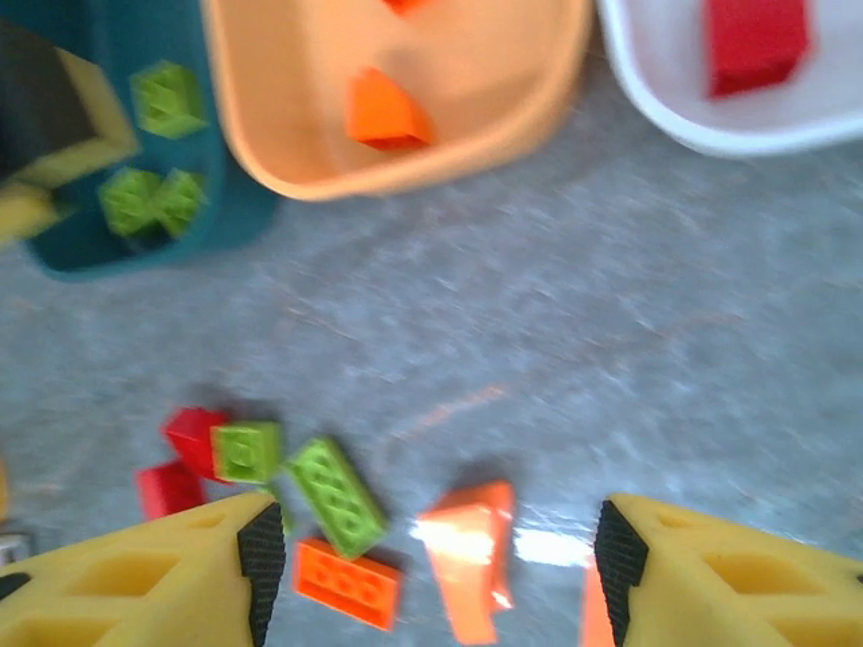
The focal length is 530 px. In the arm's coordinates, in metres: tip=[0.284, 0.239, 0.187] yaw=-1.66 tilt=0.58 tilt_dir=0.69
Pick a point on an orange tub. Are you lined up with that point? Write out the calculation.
Orange tub: at (490, 66)
Spot straight below the gripper: (590, 376)
Gap right in the picture ≈ -0.048 m
Gap up in the picture ≈ 0.149 m
Picture right, in the arm's axes = (cos(yaw), sin(yaw)) = (cos(-1.66), sin(-1.66)) = (-0.089, -0.996)
Picture up, in the arm's axes = (-sin(yaw), cos(yaw)) = (0.996, -0.089)
Move = gap right × picture right + gap up × picture up = -0.048 × (-0.089, -0.996) + 0.149 × (0.996, -0.089) = (0.153, 0.035) m
Target = tip + move = (0.284, 0.239) + (0.153, 0.035) = (0.437, 0.274) m
Distance to move = √(0.153² + 0.035²) = 0.157 m
Lined up (within 0.02 m)? 0.157 ≥ 0.02, so no
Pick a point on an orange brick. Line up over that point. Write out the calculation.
Orange brick: at (360, 587)
Spot straight below the gripper: (590, 376)
Gap right in the picture ≈ -0.121 m
Gap up in the picture ≈ -0.126 m
Picture right, in the arm's axes = (cos(yaw), sin(yaw)) = (cos(-1.66), sin(-1.66)) = (-0.089, -0.996)
Picture up, in the arm's axes = (-sin(yaw), cos(yaw)) = (0.996, -0.089)
Move = gap right × picture right + gap up × picture up = -0.121 × (-0.089, -0.996) + (-0.126) × (0.996, -0.089) = (-0.115, 0.132) m
Target = tip + move = (0.284, 0.239) + (-0.115, 0.132) = (0.169, 0.371) m
Distance to move = √((-0.115)² + 0.132²) = 0.175 m
Lined up before the move (within 0.02 m)? 0.175 ≥ 0.02, so no
